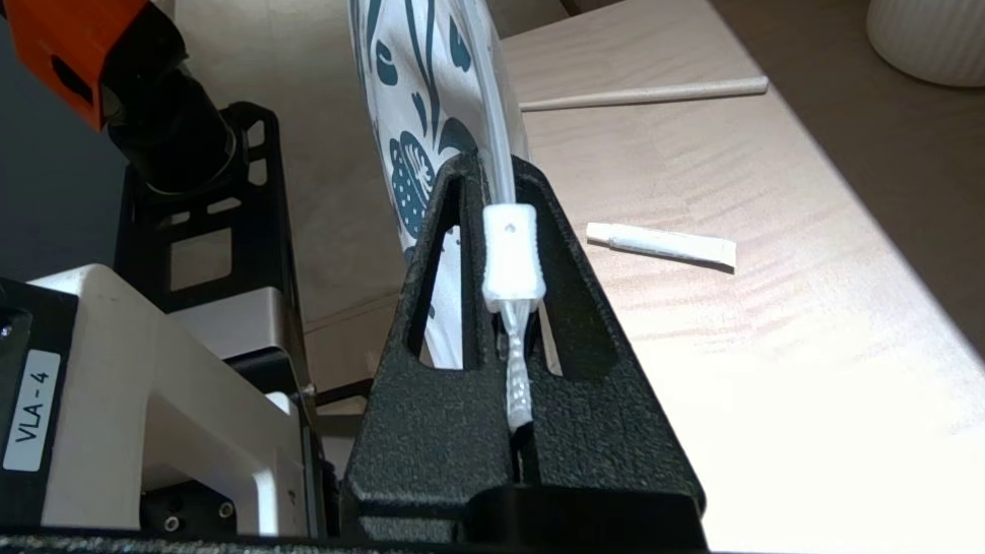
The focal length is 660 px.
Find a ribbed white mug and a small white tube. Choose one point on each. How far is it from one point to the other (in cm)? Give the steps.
Ribbed white mug: pixel (973, 12), depth: about 32.8 cm
Small white tube: pixel (698, 249), depth: about 34.0 cm
Gap in the image plane: about 18.0 cm
Depth gap = 34.0 - 32.8 = 1.2 cm
Distance = sqrt(gap in the image plane^2 + depth gap^2) = sqrt(18.0^2 + 1.2^2) = 18.0 cm
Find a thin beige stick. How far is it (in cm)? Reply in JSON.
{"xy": [747, 86], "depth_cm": 39.2}
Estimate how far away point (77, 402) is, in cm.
23.3
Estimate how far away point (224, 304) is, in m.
0.527
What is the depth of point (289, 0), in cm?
195.0
